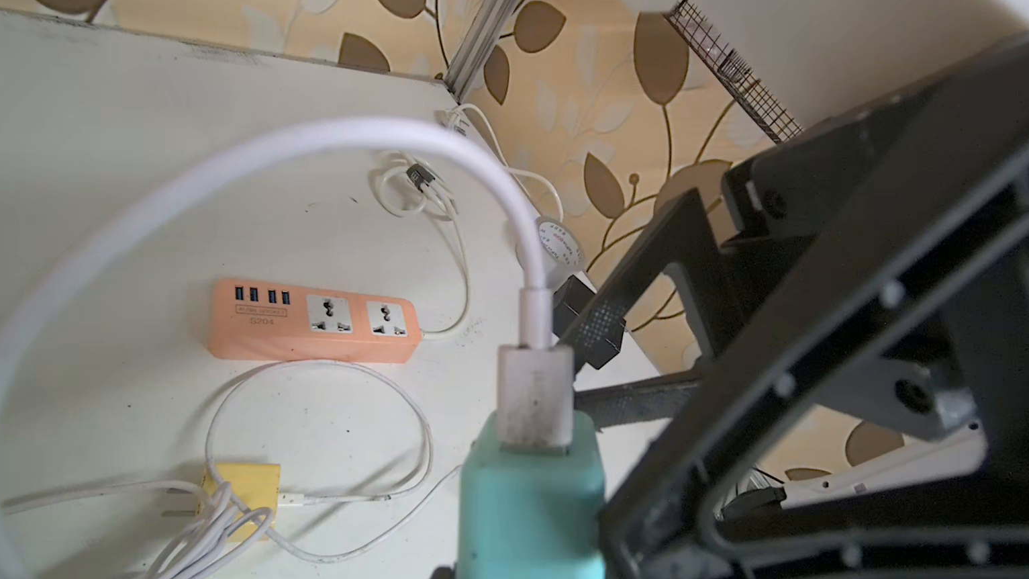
### To hold on to the orange power strip at 272,322 for as long as possible while panning, which way should the camera go, right or left?
left

### To stop the orange power strip at 272,322 from being pushed sideways into the teal charger at 527,571, which side of the orange power strip at 272,322 should a stopper go on, right or left, as the camera sees it?
right

### Which of the orange power strip at 272,322 or the teal charger at 527,571 sits with a smaller gap to the image's lower border?
the teal charger

